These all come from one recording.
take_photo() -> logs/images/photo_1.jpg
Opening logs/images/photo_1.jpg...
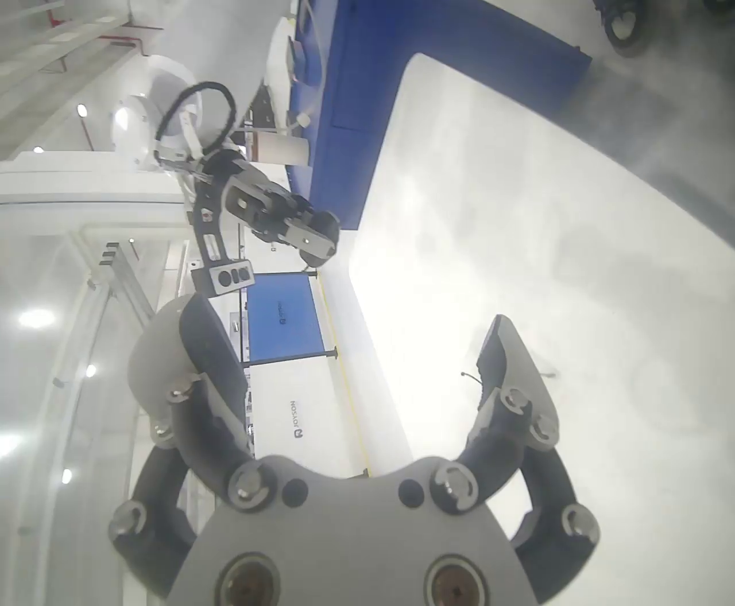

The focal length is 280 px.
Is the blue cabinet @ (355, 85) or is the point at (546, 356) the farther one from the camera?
blue cabinet @ (355, 85)
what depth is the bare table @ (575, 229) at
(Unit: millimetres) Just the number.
269
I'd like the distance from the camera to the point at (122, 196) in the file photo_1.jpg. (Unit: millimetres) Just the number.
3852
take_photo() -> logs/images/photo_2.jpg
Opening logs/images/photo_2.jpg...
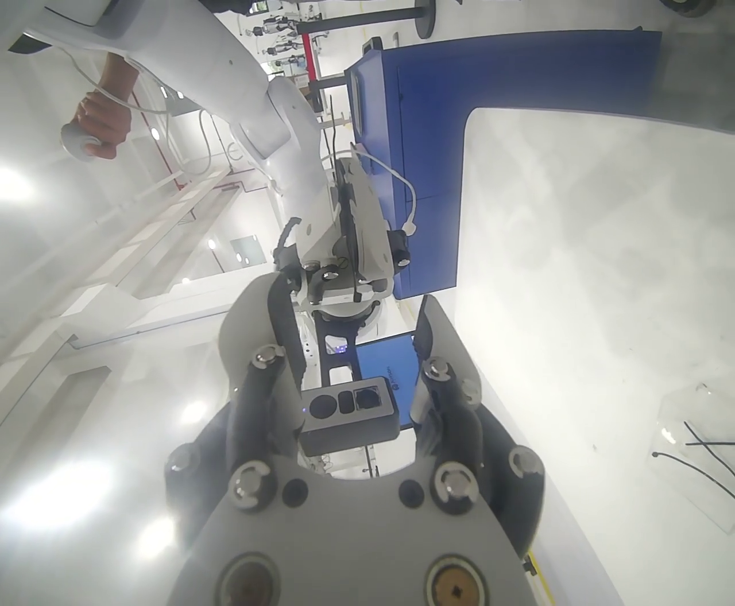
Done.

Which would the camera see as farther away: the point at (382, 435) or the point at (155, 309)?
point at (155, 309)
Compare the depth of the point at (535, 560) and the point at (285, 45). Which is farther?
point at (285, 45)
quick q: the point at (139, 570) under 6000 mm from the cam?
Yep.
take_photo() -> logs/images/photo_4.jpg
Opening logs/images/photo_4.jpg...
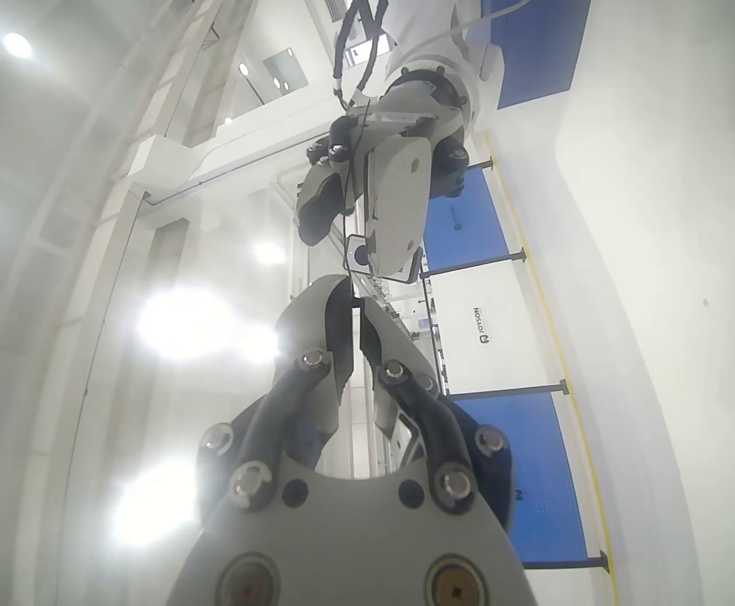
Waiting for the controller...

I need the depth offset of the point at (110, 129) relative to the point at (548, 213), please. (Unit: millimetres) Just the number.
2196
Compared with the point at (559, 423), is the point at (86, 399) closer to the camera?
Nope.
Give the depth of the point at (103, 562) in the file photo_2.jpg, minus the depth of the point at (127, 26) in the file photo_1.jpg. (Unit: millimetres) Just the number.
-2233
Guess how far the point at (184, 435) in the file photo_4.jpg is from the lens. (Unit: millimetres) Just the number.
3967
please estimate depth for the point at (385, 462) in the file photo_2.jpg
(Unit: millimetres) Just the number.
2954
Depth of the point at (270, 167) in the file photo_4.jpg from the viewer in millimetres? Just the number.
4734
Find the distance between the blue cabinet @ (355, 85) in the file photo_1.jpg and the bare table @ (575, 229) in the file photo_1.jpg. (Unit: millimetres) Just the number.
580
